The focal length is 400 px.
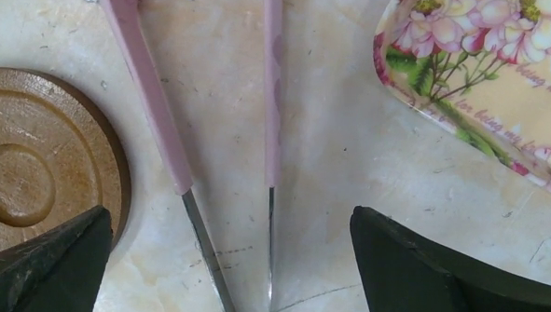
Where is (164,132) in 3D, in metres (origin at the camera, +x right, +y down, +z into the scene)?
(-0.049, -0.010, 0.175)

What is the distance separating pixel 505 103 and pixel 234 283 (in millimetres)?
143

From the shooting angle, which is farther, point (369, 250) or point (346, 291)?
point (346, 291)

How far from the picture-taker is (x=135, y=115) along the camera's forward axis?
0.592ft

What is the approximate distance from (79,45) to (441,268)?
0.168m

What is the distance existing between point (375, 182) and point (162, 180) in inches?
3.82

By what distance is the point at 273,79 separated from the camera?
17.4cm

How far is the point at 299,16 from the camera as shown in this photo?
17.1 centimetres

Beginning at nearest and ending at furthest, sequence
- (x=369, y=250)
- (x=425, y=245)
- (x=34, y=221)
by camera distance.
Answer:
(x=425, y=245) < (x=369, y=250) < (x=34, y=221)

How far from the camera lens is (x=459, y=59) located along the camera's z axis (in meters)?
0.169

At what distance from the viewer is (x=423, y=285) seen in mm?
96

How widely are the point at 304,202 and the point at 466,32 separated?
0.318 ft

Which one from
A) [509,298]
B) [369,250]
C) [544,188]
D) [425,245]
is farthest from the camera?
[544,188]

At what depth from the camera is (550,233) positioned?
0.184 meters

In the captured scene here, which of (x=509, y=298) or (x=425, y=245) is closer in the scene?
(x=509, y=298)

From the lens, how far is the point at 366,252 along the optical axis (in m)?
0.135

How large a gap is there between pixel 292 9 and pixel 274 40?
0.048 feet

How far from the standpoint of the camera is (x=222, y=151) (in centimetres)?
18.2

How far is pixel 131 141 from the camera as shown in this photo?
18.3cm

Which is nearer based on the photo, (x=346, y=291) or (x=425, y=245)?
(x=425, y=245)

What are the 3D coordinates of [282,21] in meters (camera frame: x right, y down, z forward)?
(0.002, -0.057, 0.171)

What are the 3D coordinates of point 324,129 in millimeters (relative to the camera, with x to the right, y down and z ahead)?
(21, -11, 179)

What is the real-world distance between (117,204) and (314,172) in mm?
90
